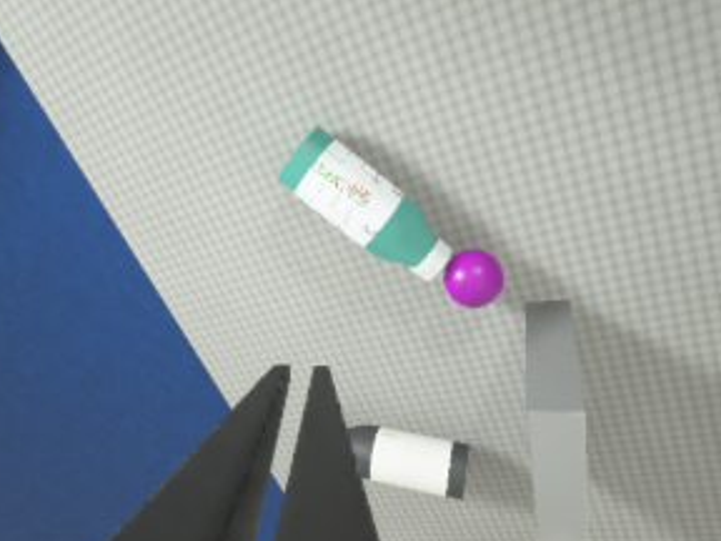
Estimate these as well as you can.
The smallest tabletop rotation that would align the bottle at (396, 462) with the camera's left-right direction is 1 degree.
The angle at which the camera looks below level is 56 degrees.
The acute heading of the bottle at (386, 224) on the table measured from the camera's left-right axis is 36 degrees.
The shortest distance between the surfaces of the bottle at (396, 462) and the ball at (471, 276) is 15.4 cm.
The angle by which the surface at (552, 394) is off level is 90 degrees.
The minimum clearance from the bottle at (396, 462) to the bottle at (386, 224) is 17.2 cm.
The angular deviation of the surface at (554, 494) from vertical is 90 degrees.
